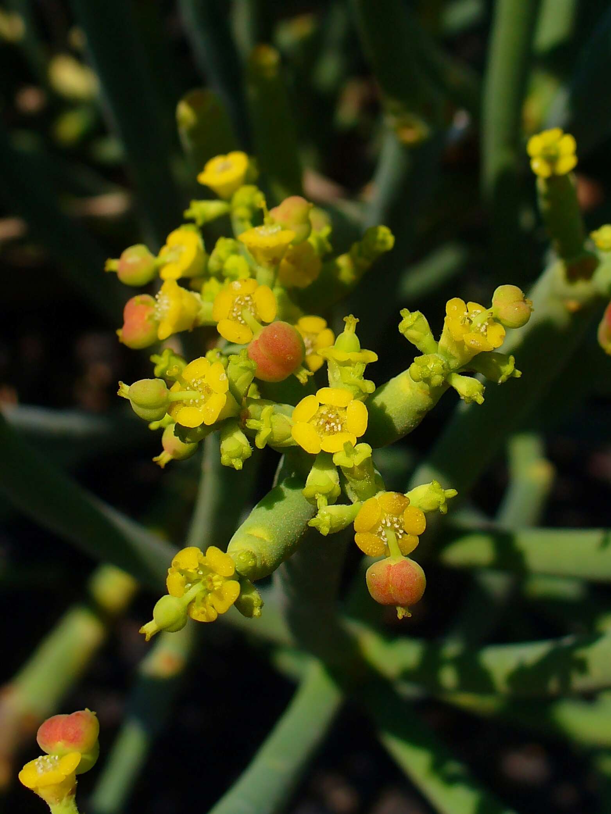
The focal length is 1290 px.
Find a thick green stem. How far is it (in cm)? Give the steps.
Position in the image: (516, 394)
Endpoints: (417, 483), (586, 283)
Apparent size = sqrt((586 - 417)^2 + (483 - 283)^2) = 262 px
Actual size ≈ 3.0 cm
Distance = focal length * actual size / apparent size = 1290 * 3.0 / 262 = 14.8 cm
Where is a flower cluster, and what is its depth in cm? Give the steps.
Position in the image: (289, 377)
Endpoints: (240, 153), (379, 601)
Apparent size = sqrt((379 - 240)^2 + (601 - 153)^2) = 469 px
Actual size ≈ 4.2 cm
Distance = focal length * actual size / apparent size = 1290 * 4.2 / 469 = 11.6 cm
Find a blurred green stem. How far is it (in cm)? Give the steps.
Position in the image: (273, 123)
Endpoints: (260, 45), (286, 196)
Apparent size = sqrt((286 - 260)^2 + (196 - 45)^2) = 153 px
Actual size ≈ 1.9 cm
Distance = focal length * actual size / apparent size = 1290 * 1.9 / 153 = 16.0 cm
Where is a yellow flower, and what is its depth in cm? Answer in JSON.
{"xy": [328, 421], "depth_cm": 11.1}
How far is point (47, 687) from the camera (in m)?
0.194
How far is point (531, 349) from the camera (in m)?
0.145
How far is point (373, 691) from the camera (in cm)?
17.3
